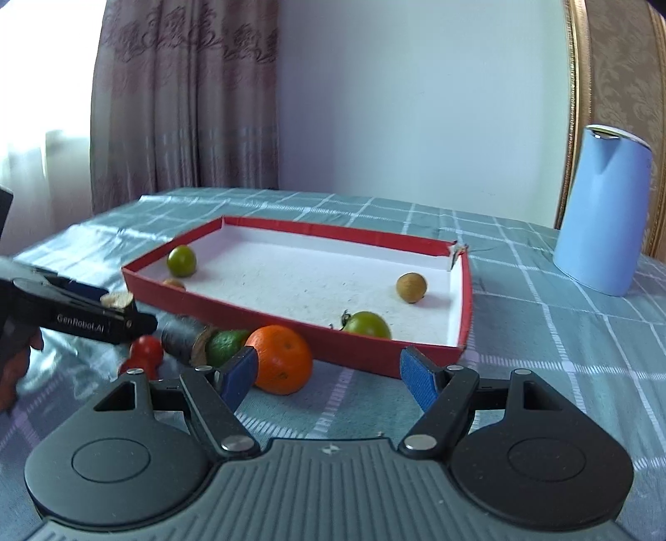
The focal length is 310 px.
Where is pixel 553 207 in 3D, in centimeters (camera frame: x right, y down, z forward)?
(76.3, -24.2, 84.3)

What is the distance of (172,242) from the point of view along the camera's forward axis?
34.0cm

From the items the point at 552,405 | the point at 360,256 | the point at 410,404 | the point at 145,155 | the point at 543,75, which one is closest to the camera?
the point at 552,405

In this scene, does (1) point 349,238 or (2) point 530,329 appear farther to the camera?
(1) point 349,238

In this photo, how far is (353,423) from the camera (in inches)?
6.69

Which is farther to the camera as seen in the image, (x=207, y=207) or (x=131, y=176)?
(x=131, y=176)

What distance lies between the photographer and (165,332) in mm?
198

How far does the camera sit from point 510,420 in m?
0.058

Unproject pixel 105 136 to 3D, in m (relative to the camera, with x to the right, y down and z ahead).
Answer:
(-0.740, -0.465, 0.747)

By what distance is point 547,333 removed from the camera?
0.786 ft

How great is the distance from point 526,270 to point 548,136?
759mm

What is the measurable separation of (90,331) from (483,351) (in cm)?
29.7

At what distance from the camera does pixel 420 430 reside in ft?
0.201

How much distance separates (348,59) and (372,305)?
1200 mm

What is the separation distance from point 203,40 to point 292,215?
0.970 meters

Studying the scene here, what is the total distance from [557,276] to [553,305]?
10.6cm

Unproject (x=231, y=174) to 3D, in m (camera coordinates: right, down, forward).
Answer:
(-0.449, -0.469, 1.312)

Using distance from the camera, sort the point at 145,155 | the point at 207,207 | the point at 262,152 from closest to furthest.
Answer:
1. the point at 207,207
2. the point at 145,155
3. the point at 262,152

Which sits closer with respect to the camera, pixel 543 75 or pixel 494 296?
pixel 494 296

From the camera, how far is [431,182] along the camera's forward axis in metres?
1.090

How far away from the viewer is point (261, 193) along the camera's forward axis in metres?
0.723

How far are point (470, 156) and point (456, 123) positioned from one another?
0.129 m

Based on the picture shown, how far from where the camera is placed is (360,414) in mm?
176
